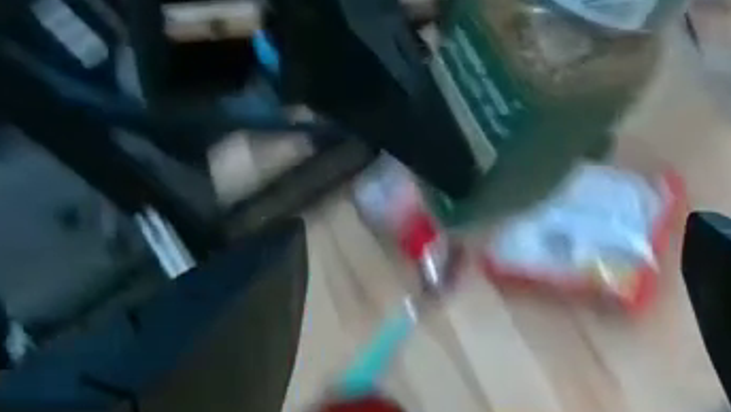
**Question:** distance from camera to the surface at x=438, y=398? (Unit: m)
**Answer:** It's 0.530 m away.

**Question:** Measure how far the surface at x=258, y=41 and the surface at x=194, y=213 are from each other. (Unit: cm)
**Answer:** Around 49.3 cm, point to point.

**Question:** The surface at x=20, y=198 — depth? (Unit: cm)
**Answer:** 292.1 cm from the camera.

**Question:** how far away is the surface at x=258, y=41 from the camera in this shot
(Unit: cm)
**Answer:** 21.9 cm.

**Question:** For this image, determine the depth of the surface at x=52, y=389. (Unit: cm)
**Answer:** Somewhere near 6.4 cm.

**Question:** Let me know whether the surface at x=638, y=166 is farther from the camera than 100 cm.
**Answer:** no

